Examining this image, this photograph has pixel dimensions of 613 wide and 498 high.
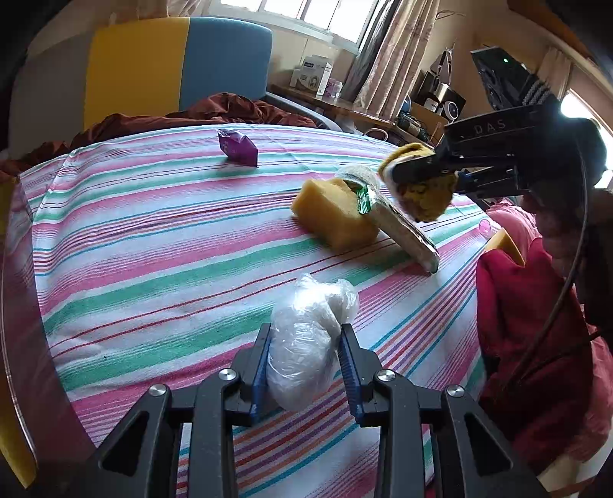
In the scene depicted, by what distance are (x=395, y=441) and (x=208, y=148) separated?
355 mm

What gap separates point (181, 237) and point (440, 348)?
22.1 cm

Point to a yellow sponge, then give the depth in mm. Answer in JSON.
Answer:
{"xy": [333, 218], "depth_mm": 191}

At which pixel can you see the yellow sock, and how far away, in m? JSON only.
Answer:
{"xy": [423, 195], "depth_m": 0.153}

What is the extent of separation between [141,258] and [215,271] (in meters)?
0.057

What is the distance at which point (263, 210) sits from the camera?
21.5cm

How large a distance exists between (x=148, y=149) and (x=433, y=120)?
2230 millimetres

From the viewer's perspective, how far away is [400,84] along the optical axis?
3.950 ft

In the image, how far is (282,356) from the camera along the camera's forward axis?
95 mm

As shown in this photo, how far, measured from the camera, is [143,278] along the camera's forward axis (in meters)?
0.128

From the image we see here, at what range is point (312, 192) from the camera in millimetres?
199

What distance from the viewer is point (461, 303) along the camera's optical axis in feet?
0.668

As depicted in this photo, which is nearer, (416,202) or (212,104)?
(416,202)

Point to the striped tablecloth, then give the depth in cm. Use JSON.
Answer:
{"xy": [153, 237], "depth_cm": 15.3}

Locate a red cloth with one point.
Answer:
(516, 313)

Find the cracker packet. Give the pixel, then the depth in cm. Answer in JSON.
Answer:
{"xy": [402, 230], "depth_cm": 19.7}

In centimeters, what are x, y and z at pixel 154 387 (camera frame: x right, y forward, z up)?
(-5.1, 6.0, -4.1)

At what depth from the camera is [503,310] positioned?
6.62 inches

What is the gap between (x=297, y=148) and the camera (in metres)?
0.359

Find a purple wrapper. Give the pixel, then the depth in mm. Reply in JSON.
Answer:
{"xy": [237, 147], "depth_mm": 244}

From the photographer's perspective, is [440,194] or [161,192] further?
[161,192]

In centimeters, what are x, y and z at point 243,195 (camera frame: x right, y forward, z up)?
(-6.2, 22.4, 7.3)

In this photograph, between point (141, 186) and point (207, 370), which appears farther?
point (141, 186)
